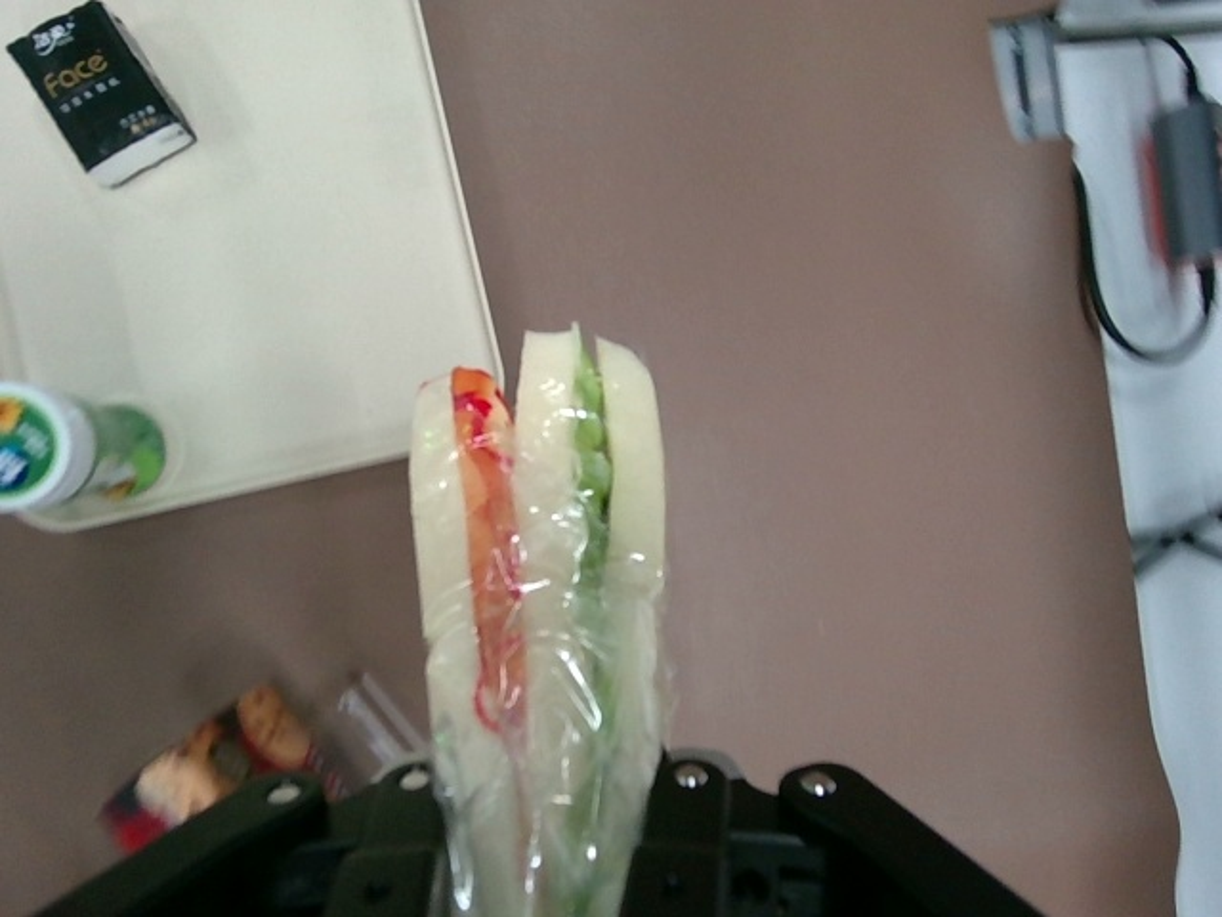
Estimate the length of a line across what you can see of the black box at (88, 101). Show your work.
True span ≈ 5.3 cm
Edge pixels: (55, 123), (145, 65)
Apparent span = √((145 - 55)² + (123 - 65)²) = 107 px
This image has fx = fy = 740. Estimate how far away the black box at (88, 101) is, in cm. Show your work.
Distance from the camera = focal length · true span / apparent span = 740 · 5.3 / 107 = 36.7 cm
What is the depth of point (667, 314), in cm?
42.1
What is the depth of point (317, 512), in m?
0.401
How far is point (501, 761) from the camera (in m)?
0.117
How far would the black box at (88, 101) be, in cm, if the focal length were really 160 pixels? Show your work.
Distance from the camera = focal length · true span / apparent span = 160 · 5.3 / 107 = 7.9 cm
